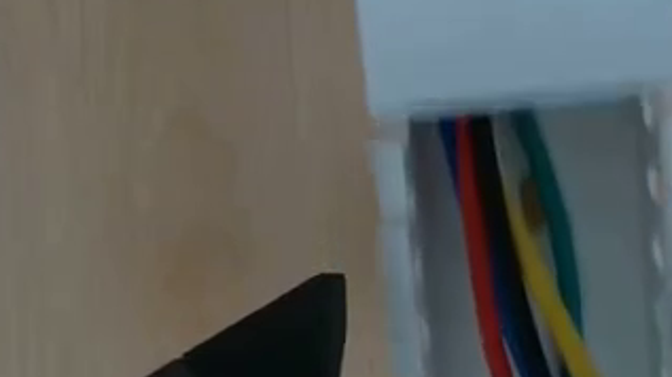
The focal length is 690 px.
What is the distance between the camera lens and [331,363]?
9.9cm

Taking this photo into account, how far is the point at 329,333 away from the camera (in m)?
0.097

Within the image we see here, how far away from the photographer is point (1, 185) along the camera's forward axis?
7.47 inches

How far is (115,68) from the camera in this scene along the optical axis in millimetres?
178

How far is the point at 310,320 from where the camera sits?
0.292ft

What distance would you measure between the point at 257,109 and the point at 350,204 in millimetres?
32

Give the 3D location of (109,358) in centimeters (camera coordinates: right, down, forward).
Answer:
(-5.6, 4.3, 18.5)

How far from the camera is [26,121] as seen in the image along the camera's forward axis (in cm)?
18.6

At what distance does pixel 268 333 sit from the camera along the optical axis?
0.277 feet

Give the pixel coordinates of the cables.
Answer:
(528, 356)

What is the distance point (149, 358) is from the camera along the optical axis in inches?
7.16

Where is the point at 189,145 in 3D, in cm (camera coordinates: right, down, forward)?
(-3.4, -1.1, 17.4)

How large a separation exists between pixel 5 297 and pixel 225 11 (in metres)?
0.094
